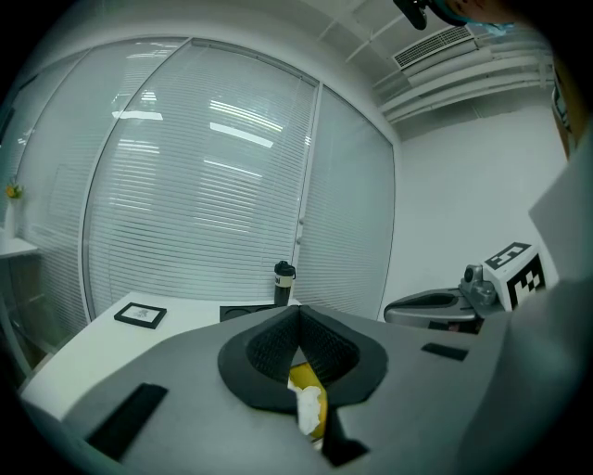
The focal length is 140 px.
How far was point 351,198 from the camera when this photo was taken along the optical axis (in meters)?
0.932

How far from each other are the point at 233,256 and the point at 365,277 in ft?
3.236

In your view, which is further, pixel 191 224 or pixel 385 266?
pixel 385 266

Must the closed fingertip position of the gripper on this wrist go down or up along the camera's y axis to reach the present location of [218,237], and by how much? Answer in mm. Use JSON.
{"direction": "up", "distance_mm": 48}

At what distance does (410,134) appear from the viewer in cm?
129.3

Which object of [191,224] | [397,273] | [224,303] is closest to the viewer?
[191,224]

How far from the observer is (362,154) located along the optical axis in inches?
39.55

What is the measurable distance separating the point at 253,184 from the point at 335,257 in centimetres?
64.5

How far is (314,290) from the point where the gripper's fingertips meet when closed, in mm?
751

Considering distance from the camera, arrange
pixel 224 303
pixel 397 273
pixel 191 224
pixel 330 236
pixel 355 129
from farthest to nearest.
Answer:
pixel 397 273 → pixel 355 129 → pixel 330 236 → pixel 224 303 → pixel 191 224

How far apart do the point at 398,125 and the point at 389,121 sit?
352 millimetres

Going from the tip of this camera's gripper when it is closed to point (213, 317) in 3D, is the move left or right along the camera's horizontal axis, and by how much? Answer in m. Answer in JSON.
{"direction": "left", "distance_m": 0.305}

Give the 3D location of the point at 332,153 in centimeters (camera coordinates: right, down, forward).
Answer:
(23.5, -55.9, 84.3)

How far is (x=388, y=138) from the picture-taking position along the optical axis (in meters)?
1.253

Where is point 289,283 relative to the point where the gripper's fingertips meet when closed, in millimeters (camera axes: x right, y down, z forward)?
(-42, 157, 499)

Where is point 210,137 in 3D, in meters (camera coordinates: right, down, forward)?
(-0.394, -0.452, 0.500)

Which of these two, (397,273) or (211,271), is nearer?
(211,271)

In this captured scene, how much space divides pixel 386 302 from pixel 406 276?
1.078ft

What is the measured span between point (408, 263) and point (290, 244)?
117.1 cm

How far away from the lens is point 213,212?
0.536m

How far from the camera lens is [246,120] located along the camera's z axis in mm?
568

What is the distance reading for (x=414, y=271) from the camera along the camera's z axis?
104.4 centimetres

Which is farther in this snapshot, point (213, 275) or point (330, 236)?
point (330, 236)

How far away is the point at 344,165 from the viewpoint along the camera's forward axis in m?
0.896

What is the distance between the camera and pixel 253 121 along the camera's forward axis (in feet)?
1.927

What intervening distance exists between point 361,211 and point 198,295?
44.36 inches

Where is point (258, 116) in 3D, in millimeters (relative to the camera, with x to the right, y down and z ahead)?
(-204, -644, 598)
